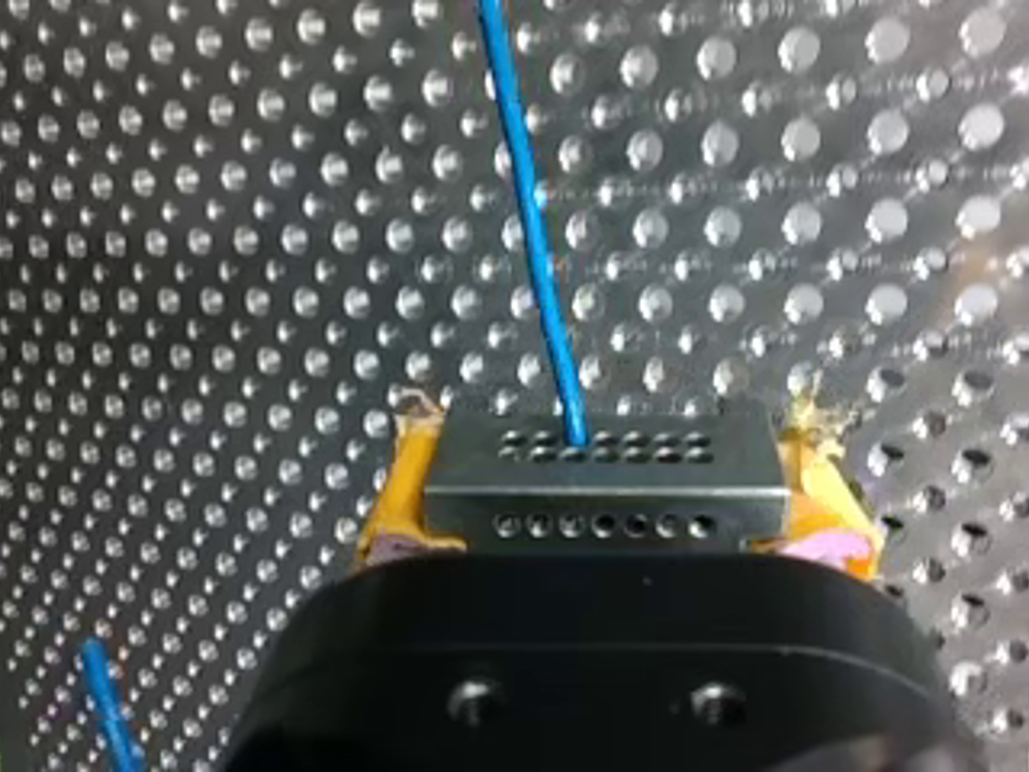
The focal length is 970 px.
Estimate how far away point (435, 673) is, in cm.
7.5
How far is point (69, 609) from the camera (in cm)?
41.0
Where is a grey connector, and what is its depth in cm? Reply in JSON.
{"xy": [596, 500], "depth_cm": 10.8}
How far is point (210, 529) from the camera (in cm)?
35.8
